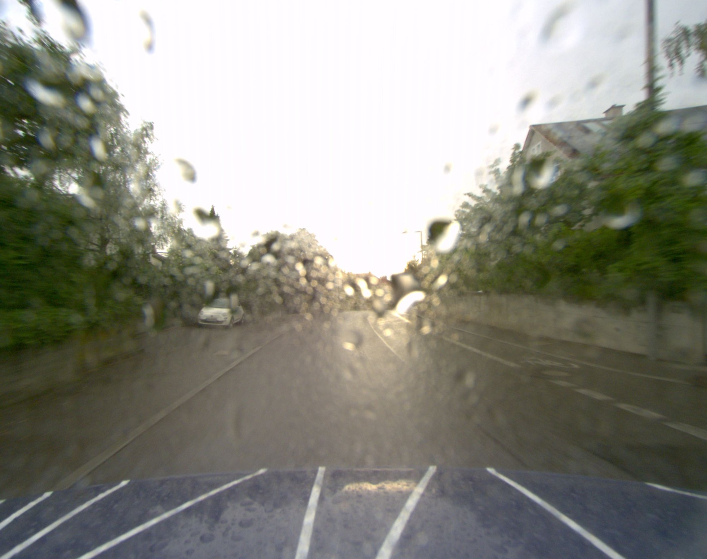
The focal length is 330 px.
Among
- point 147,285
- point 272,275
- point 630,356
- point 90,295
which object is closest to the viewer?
point 90,295

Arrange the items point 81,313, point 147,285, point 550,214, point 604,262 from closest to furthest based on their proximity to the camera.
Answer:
1. point 81,313
2. point 604,262
3. point 550,214
4. point 147,285

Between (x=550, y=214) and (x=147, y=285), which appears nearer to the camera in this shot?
(x=550, y=214)

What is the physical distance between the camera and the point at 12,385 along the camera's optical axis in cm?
432

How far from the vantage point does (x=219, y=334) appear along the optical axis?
13793mm

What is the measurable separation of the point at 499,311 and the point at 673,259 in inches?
291

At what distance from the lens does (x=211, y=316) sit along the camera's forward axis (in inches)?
587

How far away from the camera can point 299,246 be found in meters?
35.0

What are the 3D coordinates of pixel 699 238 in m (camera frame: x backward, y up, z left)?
(-6.85, 0.72, -6.37)

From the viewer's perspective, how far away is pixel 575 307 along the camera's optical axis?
9.72 m

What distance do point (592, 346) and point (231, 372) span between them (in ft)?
30.0

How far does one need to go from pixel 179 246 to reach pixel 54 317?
49.7 ft

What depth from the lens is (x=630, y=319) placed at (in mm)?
7962

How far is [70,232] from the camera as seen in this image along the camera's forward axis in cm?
625

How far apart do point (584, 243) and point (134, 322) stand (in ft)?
42.6

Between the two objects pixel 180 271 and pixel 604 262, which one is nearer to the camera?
pixel 604 262

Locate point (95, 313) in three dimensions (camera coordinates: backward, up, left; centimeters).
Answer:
(-684, -76, 586)

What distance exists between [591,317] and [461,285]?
33.2 feet

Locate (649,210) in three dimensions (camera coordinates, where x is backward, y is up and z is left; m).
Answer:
(-6.88, 1.26, -5.50)

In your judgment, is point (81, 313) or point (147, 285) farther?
point (147, 285)

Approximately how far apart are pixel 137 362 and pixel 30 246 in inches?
156

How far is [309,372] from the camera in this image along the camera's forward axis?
7241mm

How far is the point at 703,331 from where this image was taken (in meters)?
6.65
